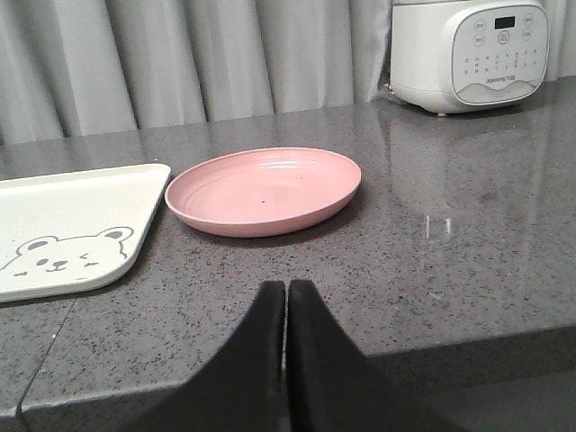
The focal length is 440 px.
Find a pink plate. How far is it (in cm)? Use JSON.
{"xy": [263, 193], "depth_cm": 47.8}
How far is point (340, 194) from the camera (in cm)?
44.2
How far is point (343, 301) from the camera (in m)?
0.307
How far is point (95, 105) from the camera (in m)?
0.810
